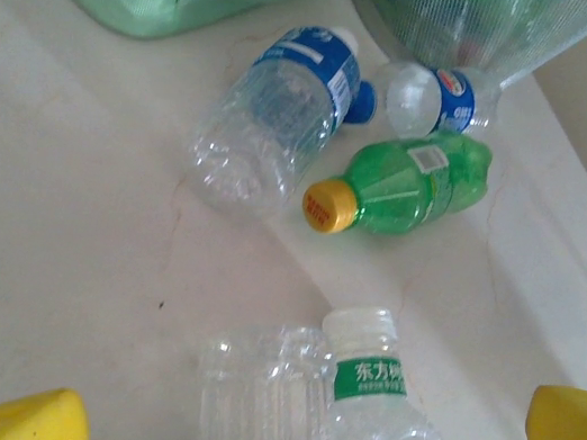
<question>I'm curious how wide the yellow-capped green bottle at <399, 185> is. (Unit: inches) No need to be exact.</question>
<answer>approx. 2 in</answer>
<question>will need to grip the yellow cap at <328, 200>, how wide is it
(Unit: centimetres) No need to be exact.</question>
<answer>approx. 3 cm</answer>
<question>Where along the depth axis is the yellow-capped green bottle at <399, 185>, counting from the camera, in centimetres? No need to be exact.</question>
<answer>approx. 26 cm</answer>
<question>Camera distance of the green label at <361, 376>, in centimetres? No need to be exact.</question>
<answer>approx. 22 cm</answer>
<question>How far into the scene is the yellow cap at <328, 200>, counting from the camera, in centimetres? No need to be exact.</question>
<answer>approx. 24 cm</answer>
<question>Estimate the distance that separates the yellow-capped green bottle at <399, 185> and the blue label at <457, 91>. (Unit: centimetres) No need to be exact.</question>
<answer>approx. 13 cm</answer>
